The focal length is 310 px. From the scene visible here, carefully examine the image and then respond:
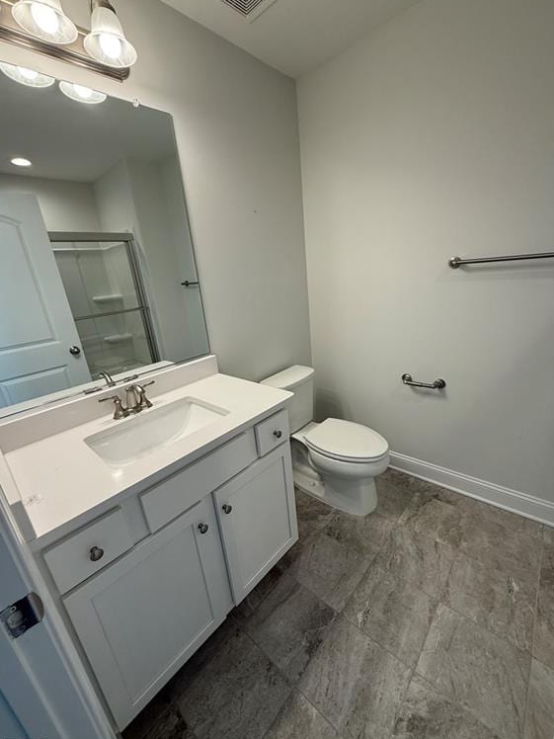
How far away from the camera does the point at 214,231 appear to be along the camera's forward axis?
1532 millimetres

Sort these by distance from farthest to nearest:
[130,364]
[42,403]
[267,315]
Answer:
[267,315], [130,364], [42,403]

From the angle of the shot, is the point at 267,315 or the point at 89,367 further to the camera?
the point at 267,315

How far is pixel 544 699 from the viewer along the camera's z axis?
0.96 m

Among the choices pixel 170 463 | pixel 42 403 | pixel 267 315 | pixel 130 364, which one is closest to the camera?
pixel 170 463

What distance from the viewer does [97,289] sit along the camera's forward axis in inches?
47.0

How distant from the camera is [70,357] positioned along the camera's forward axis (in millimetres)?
1165

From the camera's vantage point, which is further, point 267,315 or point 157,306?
point 267,315

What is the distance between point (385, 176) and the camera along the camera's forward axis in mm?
1615

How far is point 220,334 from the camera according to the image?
1632mm

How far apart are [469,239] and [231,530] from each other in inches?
63.2

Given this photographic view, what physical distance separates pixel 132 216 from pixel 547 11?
1681mm

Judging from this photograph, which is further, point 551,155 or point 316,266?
point 316,266

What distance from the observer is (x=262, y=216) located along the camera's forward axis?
1.74 m

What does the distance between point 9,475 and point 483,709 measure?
148 centimetres

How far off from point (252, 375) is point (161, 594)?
1.14m

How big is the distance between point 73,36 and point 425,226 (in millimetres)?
1513

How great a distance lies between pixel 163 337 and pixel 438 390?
1476 mm

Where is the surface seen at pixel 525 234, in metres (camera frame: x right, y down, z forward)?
(1.05, -0.57, 1.32)

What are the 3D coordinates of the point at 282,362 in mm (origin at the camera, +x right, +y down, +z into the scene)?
(38, -48, 2020)

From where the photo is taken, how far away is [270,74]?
166 centimetres

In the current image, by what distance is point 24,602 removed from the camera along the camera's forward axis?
1.42ft

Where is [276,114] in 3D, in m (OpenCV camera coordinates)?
(-0.01, -1.39, 1.72)
